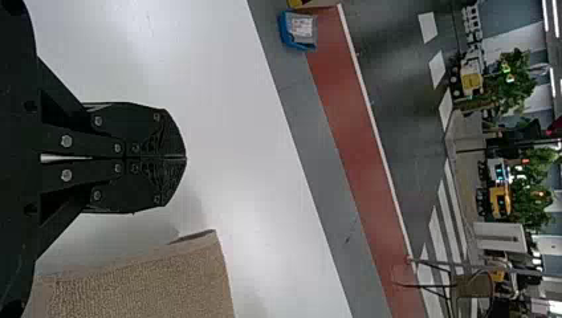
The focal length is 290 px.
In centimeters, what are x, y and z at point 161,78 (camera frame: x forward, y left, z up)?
(30.3, 12.7, 8.4)

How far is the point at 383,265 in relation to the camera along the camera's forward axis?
9.052 feet

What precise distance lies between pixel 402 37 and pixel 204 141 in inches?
194.19

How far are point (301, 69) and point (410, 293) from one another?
280.8cm

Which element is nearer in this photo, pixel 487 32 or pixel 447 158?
pixel 447 158

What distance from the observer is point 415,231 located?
12.121ft

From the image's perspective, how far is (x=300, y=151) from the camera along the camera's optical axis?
6.225 ft

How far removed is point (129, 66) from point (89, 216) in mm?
145

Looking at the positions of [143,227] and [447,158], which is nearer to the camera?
[143,227]

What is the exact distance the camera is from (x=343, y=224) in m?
2.24

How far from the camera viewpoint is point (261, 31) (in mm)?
1745

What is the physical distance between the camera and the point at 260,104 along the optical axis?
419 millimetres

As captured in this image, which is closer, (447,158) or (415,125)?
(415,125)

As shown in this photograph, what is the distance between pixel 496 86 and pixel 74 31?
9.68 metres

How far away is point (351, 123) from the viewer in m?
2.60

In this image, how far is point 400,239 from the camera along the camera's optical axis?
10.628ft

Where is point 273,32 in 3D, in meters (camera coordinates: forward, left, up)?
(1.838, 0.047, 0.806)
